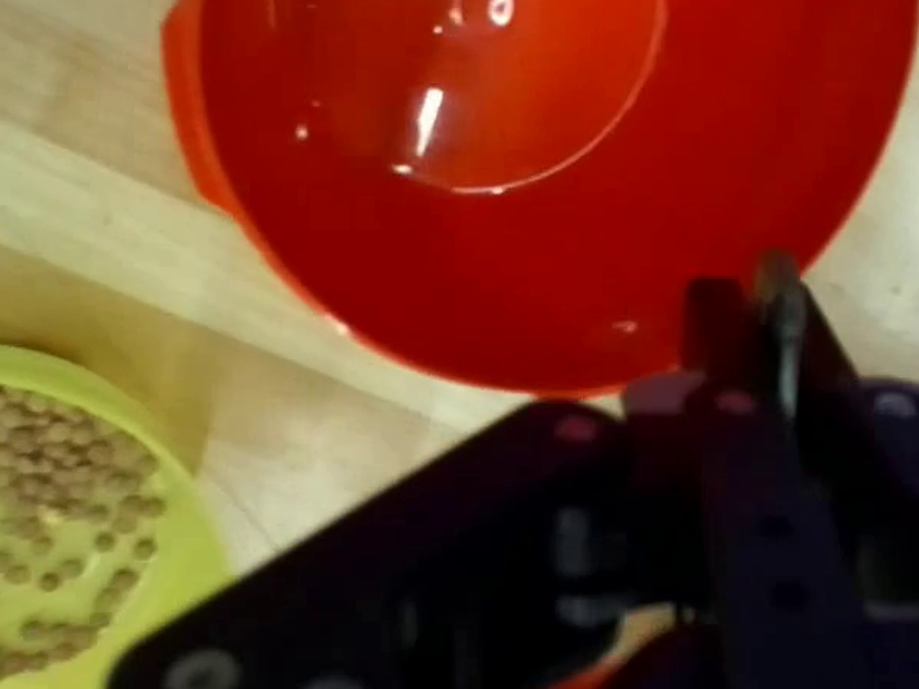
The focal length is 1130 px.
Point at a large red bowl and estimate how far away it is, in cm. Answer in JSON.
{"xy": [543, 31], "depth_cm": 28.0}
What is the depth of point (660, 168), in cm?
27.8
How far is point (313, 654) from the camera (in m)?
0.088
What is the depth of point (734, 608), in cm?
8.7
